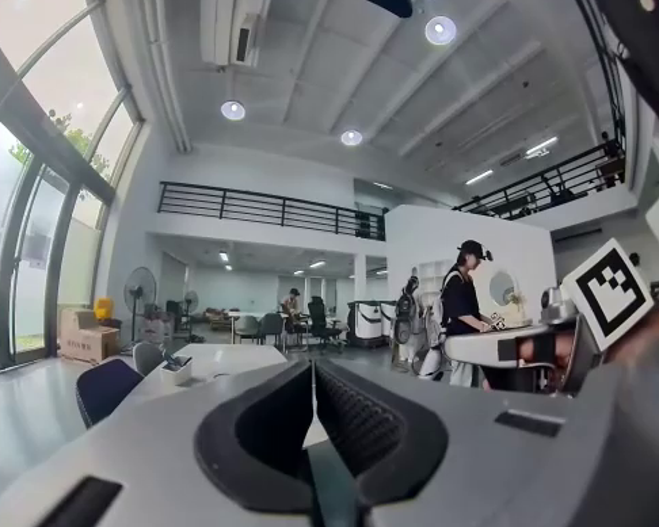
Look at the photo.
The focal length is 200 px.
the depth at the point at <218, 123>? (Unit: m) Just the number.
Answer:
3.90
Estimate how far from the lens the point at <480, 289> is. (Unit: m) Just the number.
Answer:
2.84
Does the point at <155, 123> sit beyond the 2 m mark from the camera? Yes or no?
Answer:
Yes
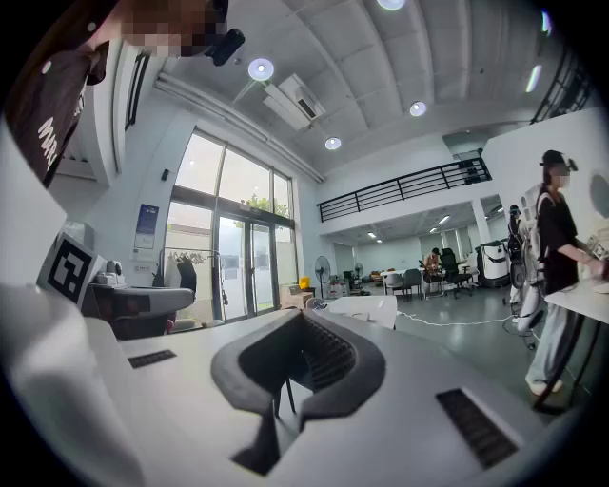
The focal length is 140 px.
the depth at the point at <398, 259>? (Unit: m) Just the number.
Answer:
5.83
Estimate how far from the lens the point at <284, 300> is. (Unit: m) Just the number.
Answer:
3.07
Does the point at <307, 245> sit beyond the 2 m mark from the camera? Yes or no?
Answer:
Yes
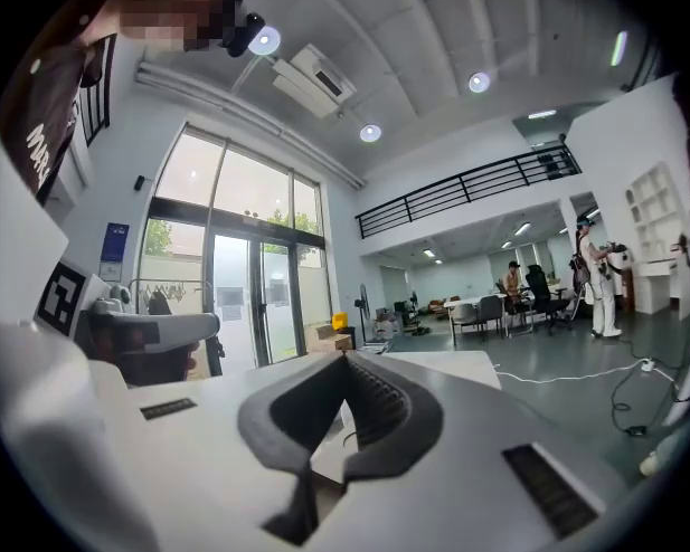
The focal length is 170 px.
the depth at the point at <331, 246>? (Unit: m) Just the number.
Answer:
3.56
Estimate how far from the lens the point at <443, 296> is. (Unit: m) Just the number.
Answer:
5.78
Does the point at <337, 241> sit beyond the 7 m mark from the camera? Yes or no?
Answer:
No
